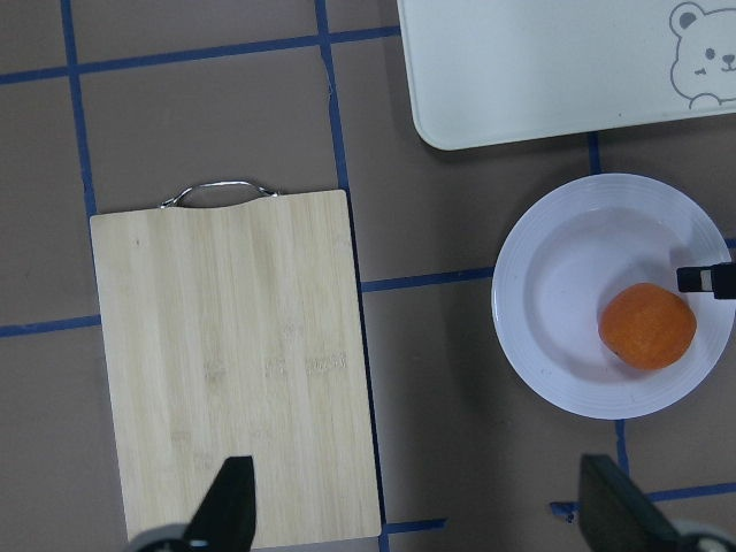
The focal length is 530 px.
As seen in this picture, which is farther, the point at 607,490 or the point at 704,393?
the point at 704,393

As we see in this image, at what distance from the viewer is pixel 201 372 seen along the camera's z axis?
50.4 centimetres

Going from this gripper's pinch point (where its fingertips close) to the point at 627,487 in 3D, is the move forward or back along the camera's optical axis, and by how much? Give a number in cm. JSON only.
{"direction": "back", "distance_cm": 3.5}

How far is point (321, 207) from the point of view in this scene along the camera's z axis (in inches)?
19.73

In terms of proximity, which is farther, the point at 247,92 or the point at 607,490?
the point at 247,92

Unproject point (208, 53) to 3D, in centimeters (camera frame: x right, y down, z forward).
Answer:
(-15.3, -21.2, 50.3)

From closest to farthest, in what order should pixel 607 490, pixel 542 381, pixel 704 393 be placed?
pixel 607 490 < pixel 542 381 < pixel 704 393

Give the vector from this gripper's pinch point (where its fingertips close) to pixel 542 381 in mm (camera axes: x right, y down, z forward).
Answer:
(143, 36, 325)

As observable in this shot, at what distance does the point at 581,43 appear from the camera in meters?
0.50

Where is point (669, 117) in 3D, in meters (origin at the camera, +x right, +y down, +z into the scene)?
(0.283, -0.152, 0.505)

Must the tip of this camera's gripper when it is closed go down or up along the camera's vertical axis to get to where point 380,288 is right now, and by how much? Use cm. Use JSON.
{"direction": "up", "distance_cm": 4.8}

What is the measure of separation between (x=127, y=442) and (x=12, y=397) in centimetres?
12.1

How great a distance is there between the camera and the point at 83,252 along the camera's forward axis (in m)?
0.51

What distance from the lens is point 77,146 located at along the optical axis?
50.5cm

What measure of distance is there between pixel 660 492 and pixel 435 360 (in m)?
0.26

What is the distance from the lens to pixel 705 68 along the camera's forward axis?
503mm

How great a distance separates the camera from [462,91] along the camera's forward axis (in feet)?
1.65

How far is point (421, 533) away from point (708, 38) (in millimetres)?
548

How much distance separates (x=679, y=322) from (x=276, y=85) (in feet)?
1.37

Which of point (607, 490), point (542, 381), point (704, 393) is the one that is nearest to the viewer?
point (607, 490)

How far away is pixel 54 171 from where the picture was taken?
1.658ft

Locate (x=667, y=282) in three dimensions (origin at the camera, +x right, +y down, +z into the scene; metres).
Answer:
(0.281, 0.004, 0.504)

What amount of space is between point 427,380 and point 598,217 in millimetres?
219

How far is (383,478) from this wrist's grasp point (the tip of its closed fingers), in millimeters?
383

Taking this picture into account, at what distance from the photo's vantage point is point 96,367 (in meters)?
0.51

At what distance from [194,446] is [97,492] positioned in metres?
0.11
